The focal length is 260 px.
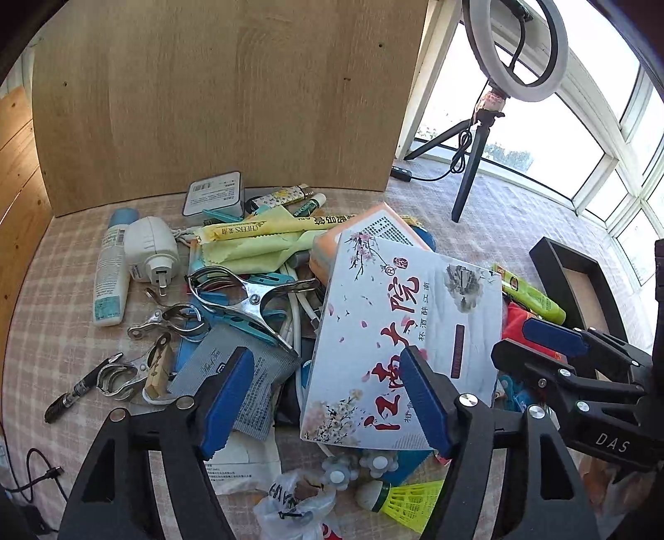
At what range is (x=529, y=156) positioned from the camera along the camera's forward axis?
1.578 feet

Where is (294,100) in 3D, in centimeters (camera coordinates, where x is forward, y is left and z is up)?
(23.4, 3.8, 20.4)

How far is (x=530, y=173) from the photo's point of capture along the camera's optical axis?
1.743ft

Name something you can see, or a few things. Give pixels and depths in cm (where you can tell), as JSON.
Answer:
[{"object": "ring light", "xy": [515, 45]}, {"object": "plywood backdrop board", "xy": [224, 95], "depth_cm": 21.0}]

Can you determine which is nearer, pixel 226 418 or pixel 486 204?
pixel 226 418

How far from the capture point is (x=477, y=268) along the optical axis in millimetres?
150

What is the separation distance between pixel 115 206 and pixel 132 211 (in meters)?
0.079

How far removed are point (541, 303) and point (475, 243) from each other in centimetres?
14.0

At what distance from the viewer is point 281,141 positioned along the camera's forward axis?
0.879 ft

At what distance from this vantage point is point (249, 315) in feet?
0.596

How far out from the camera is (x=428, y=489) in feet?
0.430

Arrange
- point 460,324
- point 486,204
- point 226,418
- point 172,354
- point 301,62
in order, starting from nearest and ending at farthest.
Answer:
point 226,418
point 460,324
point 172,354
point 301,62
point 486,204

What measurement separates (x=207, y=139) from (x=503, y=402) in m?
0.443

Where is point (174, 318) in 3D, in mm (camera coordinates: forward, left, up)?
(179, 125, -30)

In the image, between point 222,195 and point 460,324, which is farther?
point 222,195

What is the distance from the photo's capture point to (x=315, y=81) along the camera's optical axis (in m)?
0.221

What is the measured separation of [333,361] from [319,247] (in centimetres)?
9.5

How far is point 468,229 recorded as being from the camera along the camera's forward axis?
13.56 inches
